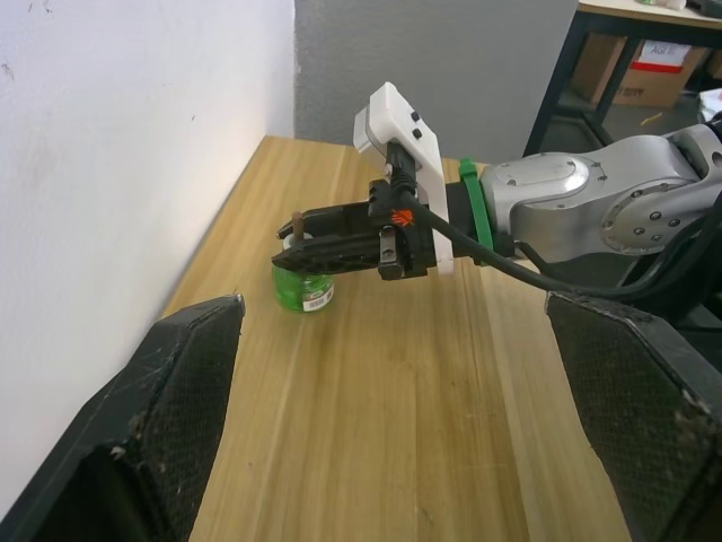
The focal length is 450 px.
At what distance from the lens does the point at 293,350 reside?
30.7 centimetres

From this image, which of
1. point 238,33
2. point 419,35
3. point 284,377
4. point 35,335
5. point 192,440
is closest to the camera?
point 192,440

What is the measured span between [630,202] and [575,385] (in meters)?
0.196

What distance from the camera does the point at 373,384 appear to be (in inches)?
11.56

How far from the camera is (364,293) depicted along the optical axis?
355 mm

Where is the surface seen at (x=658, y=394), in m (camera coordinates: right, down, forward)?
(0.045, 0.019, 0.066)

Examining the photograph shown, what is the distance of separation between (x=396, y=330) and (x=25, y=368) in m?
0.220

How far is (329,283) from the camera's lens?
339mm

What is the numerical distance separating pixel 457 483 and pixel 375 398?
0.228 feet

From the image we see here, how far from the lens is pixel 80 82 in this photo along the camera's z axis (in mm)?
212

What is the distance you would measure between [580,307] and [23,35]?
0.222 meters

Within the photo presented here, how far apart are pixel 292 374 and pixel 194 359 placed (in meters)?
0.227

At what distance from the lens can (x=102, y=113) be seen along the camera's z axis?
9.09 inches

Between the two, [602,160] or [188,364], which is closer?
[188,364]

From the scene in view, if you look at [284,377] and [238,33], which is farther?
[238,33]

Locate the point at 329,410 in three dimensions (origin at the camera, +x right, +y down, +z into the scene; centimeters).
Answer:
(-1.9, 8.7, 27.6)

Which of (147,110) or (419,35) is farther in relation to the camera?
(419,35)

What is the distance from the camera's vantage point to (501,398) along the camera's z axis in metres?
0.295

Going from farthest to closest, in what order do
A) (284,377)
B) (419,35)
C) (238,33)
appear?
1. (419,35)
2. (238,33)
3. (284,377)

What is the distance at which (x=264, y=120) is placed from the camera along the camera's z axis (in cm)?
53.2

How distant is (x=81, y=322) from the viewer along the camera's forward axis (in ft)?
0.789

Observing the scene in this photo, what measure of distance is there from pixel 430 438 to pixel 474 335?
93mm

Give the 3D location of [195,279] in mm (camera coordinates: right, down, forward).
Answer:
(-129, 8, 348)
